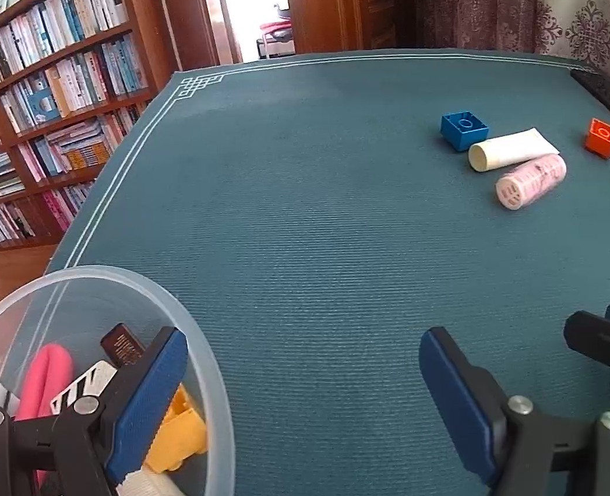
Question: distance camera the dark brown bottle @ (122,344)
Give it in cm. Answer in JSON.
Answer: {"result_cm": 17.0}

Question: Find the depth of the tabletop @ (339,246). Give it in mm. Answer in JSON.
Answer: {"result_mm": 229}

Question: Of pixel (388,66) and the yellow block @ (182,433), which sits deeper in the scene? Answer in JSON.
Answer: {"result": "pixel (388,66)"}

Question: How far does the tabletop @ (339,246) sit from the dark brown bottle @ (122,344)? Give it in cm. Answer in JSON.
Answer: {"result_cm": 14.4}

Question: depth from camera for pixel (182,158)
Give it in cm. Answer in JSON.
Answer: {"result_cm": 33.5}

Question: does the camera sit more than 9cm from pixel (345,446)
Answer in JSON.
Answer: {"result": true}

